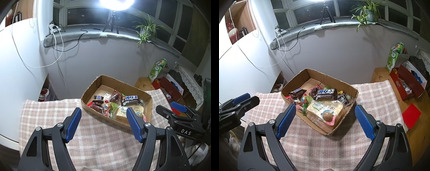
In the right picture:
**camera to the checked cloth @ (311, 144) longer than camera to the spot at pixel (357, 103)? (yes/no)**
no

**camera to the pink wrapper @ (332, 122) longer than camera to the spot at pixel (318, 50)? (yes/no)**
no

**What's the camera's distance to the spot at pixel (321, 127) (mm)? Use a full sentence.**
The spot at pixel (321, 127) has a depth from the camera of 237 millimetres.

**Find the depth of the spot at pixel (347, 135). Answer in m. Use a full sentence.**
From the lens, the spot at pixel (347, 135) is about 0.211 metres away.

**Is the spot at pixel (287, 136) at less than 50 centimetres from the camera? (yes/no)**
yes

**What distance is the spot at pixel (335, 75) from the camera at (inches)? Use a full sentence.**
From where the picture was taken, the spot at pixel (335, 75) is about 31.8 inches away.

